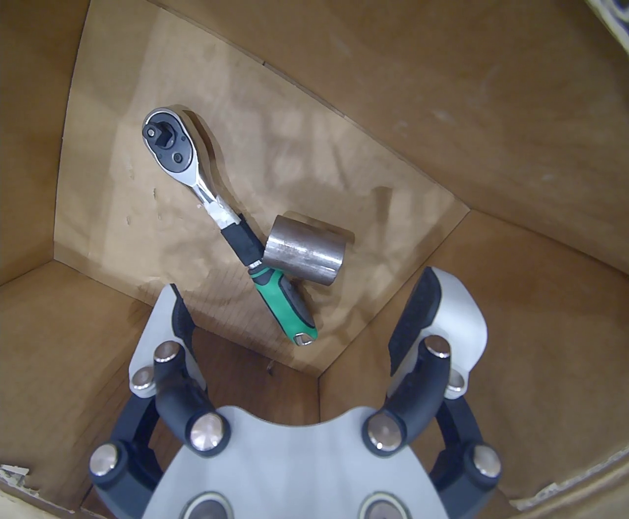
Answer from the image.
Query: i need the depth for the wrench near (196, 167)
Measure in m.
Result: 0.151
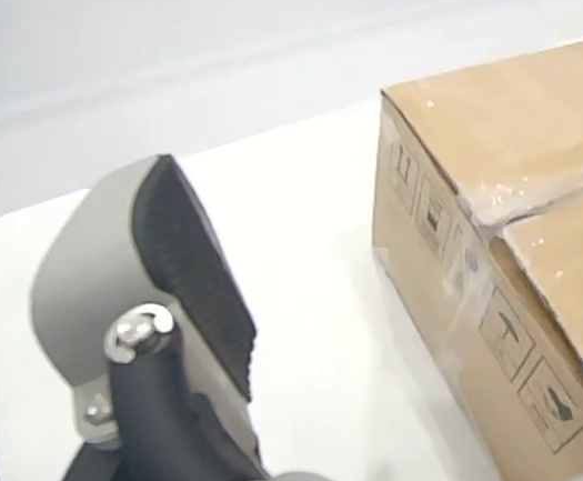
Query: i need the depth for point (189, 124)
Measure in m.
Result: 1.444
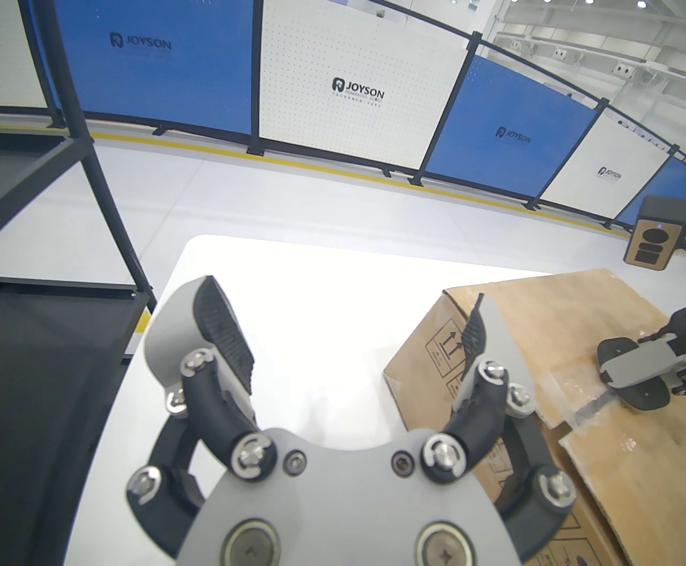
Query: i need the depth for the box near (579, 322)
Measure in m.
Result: 0.224
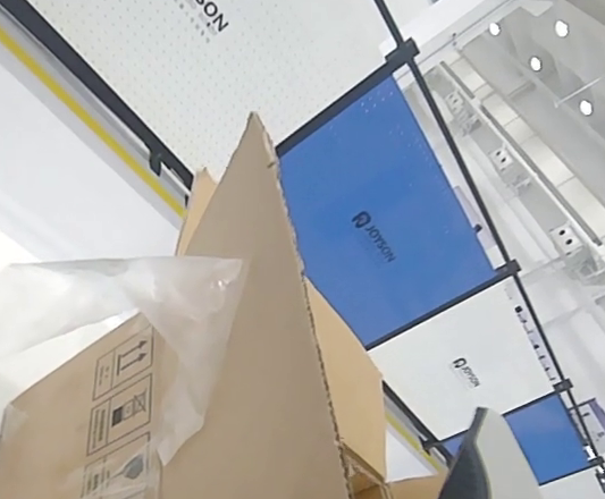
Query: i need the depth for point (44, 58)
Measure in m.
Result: 2.167
